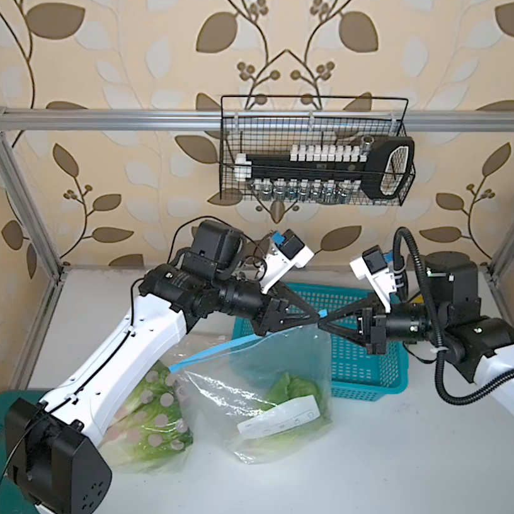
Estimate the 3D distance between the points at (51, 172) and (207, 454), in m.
0.712
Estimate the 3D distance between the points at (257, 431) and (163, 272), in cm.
33.3
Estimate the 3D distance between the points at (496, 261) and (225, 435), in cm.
90.5
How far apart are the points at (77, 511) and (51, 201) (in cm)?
85.1
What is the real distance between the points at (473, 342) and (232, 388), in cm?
37.0
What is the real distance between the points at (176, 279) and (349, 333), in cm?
29.3
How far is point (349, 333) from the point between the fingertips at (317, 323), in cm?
5.2
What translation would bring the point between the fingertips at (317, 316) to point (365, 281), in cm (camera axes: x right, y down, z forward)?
6.0, -5.0, -5.2
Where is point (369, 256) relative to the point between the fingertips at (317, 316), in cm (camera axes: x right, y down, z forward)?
6.3, -8.4, -6.0
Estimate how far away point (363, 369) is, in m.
1.030
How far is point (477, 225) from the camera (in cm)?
114.6
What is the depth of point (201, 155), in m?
0.995
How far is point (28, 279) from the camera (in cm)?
117.2
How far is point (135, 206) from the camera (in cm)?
112.1
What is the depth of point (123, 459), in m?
0.836
